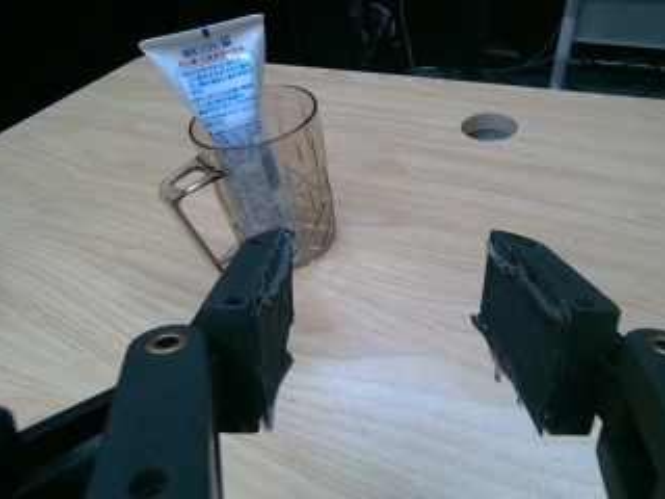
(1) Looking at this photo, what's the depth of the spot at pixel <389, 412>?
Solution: 0.229 m
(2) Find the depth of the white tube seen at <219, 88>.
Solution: 0.238 m
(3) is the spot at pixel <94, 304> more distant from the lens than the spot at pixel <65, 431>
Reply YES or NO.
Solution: YES
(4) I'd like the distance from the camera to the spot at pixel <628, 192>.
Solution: 0.316 m
